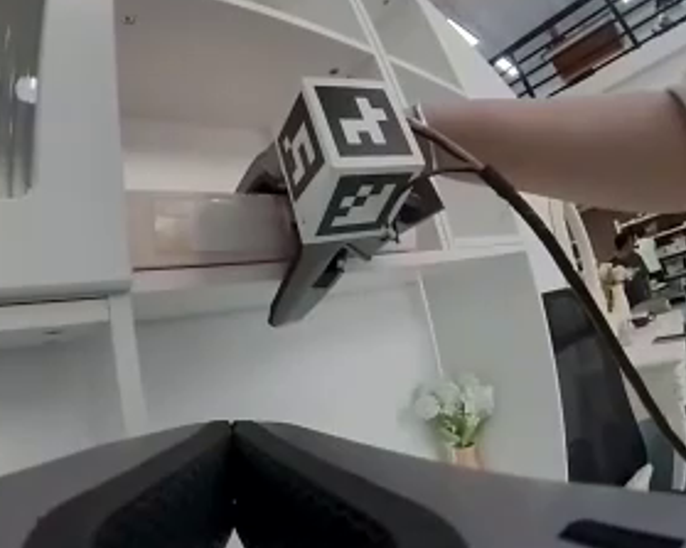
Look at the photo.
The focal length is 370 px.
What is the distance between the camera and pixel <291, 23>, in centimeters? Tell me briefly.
The distance from the camera to pixel <291, 23> is 37.9cm.

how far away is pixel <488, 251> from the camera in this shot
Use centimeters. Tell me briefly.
The distance between the lens and pixel <488, 251> is 56.5cm.

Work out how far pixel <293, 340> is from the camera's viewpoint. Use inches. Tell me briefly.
From where the picture was taken, pixel <293, 340> is about 21.8in away.

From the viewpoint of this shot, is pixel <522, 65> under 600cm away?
Yes

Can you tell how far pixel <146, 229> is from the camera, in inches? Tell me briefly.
Pixel <146, 229> lies at roughly 8.3in from the camera.

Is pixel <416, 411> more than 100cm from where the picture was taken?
No

